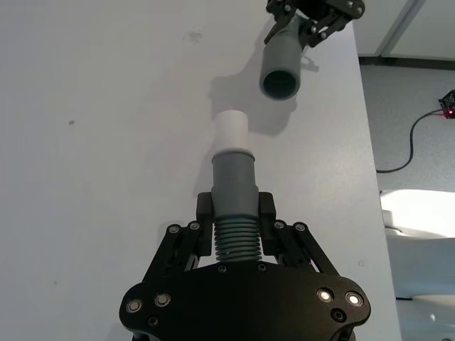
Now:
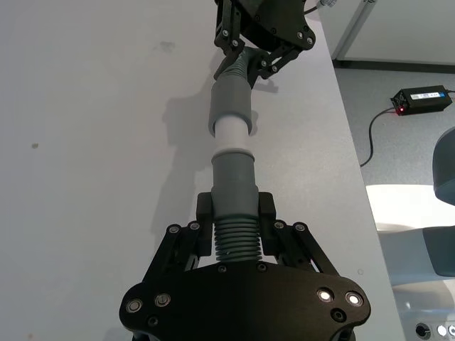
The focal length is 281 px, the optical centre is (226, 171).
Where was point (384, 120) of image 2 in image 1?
[429, 122]
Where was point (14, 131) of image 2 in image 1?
[56, 110]
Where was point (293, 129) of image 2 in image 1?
[309, 120]
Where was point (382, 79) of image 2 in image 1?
[431, 79]
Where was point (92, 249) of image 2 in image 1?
[111, 217]
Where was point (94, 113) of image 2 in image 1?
[124, 96]
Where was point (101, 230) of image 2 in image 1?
[121, 201]
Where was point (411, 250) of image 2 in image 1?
[440, 259]
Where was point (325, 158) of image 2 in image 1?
[338, 151]
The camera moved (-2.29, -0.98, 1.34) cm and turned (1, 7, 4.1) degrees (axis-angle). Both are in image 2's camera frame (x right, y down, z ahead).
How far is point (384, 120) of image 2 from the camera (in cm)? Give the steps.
Same point in image 1: (429, 122)
Lens distortion: small
With the camera's turn undone = (429, 122) rotated by (-1, -7, -4.1) degrees = (377, 118)
Parallax in x = 377 - 384 = -7 px, too small to triangulate
Depth ≈ 133.0 cm
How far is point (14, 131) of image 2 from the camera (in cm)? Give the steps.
Same point in image 1: (56, 110)
Lens distortion: small
With the camera's turn undone = (56, 110) rotated by (-1, -7, -4.1) degrees = (2, 125)
Parallax in x = 2 - 14 = -12 px
Pixels from centre = 2 - 226 = -224 px
Depth = (focal length × move right - pixels from centre × move ahead) / parallax = (281 × (-2.29) - (-224) × 1.34) / (-12) = (-643.49 - (-300.16)) / (-12) = -343.33 / (-12) = 28.6 cm
